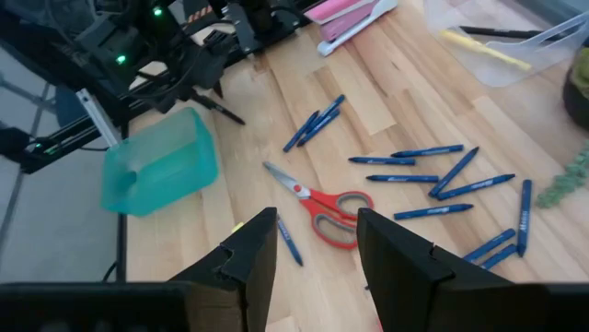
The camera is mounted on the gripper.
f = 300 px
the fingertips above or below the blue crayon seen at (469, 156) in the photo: below
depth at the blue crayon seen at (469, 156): 364 mm
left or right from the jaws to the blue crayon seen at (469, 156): right
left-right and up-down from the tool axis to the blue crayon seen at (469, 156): 208 mm right and 58 mm down
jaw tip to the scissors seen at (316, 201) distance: 298 mm
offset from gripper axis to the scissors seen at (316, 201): 22 mm right and 128 mm down
